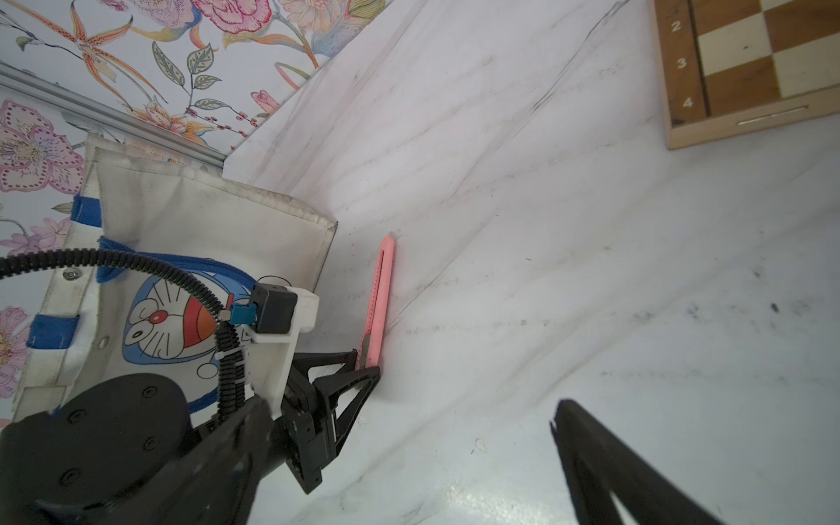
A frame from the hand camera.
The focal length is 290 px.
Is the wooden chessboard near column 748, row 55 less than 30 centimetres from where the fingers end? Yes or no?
Yes.
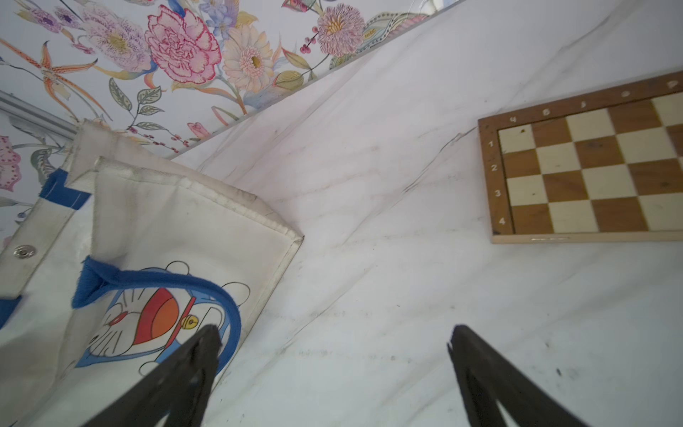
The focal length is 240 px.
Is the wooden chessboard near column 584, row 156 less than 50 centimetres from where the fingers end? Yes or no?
Yes.
